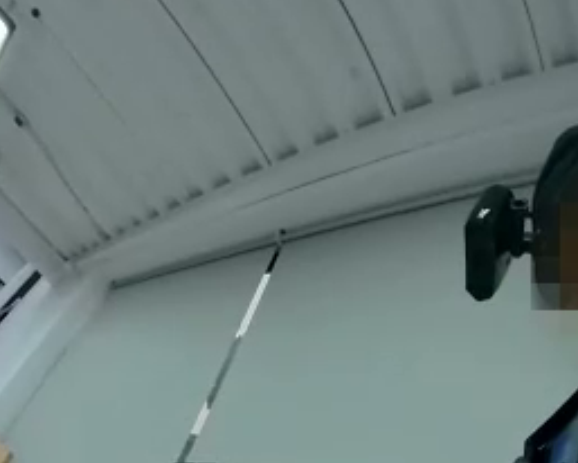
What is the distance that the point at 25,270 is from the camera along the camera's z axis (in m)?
6.90

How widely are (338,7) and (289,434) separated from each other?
5.655ft

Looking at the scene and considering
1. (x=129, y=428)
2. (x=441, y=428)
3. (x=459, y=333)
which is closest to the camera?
(x=441, y=428)

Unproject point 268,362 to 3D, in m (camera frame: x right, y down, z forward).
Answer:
(-0.062, 0.495, 1.228)

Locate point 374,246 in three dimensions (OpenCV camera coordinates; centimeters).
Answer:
(38.1, 5.9, 156.0)

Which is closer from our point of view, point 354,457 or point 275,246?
point 354,457

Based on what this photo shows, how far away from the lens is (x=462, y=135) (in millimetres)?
1474

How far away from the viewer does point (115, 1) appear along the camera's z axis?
1583mm

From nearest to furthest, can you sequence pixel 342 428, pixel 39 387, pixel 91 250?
pixel 342 428 → pixel 39 387 → pixel 91 250

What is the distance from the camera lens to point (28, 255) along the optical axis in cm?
306.3

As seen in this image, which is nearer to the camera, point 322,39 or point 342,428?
point 342,428

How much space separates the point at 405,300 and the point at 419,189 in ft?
2.13

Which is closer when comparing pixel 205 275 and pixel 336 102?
pixel 336 102

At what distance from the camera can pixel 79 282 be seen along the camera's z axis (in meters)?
2.73

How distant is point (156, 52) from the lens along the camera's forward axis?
175.0cm

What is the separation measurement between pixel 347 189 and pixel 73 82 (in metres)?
1.86

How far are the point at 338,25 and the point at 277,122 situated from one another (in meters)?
0.59

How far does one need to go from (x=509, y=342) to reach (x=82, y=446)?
178.9 cm

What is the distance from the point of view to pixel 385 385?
957mm

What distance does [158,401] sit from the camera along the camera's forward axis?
1283 millimetres

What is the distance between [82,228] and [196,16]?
2287 millimetres

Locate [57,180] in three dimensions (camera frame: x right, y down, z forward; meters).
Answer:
(-1.974, -0.533, 2.555)

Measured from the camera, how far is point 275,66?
1.71 metres
